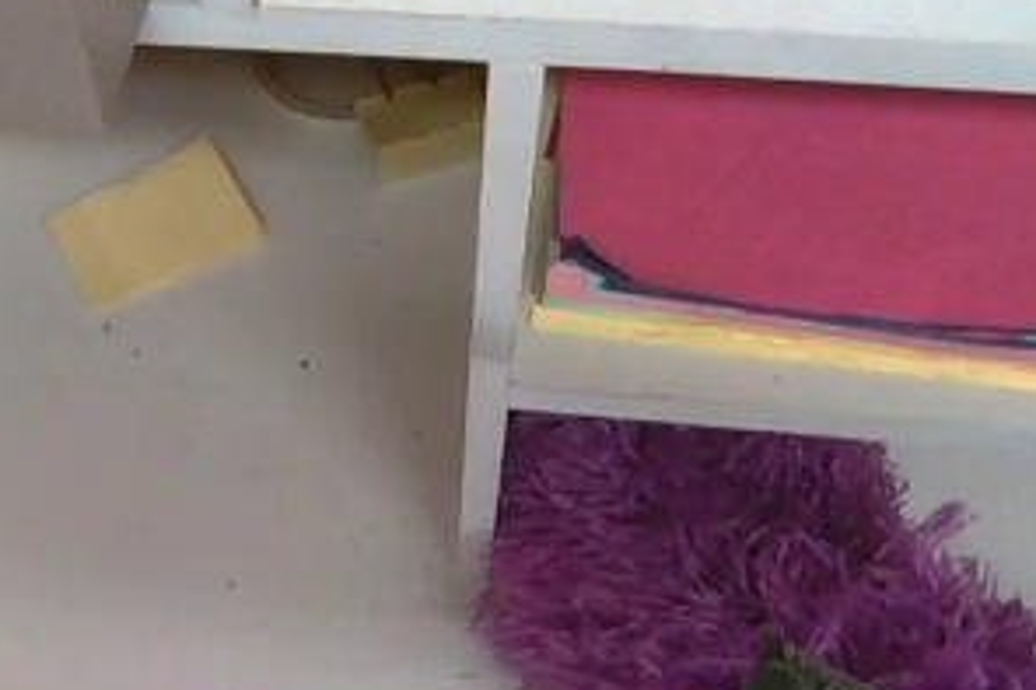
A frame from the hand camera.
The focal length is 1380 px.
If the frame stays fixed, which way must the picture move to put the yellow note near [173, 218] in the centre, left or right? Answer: Right.
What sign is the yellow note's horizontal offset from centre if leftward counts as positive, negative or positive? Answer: Positive.
